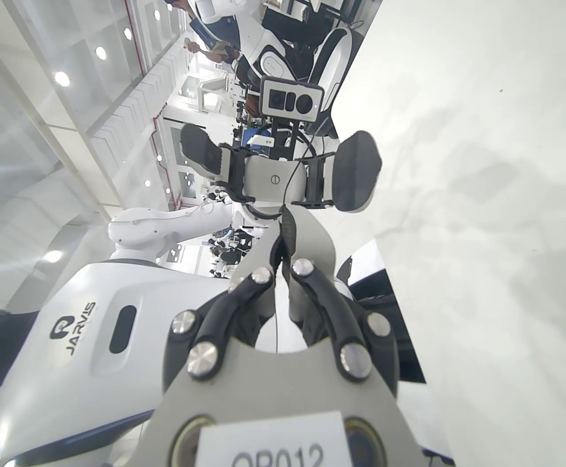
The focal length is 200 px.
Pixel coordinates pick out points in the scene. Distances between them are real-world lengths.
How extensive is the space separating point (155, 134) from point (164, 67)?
145.6 centimetres

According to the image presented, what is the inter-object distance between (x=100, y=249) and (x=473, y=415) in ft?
19.826

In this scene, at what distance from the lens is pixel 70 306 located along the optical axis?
305 mm

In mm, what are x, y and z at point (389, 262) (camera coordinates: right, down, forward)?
(130, 63, 279)

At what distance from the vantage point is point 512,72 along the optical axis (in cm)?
16.5

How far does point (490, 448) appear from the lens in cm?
15.2

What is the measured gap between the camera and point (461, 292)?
0.189 meters

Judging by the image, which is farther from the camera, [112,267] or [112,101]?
[112,101]

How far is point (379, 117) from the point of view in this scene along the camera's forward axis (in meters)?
0.325

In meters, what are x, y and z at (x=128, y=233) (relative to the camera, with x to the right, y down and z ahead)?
(-0.378, 0.033, 0.438)

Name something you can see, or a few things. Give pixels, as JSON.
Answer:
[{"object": "zip tie", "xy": [286, 192]}]

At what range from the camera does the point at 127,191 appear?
14.204ft

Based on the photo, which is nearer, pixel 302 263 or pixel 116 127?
pixel 302 263

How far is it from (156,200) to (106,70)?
285.6 centimetres

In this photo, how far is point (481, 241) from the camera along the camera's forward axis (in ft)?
0.585

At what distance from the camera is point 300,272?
8.4 cm

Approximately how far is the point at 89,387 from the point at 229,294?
14.46 inches

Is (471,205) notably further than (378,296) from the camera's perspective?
No
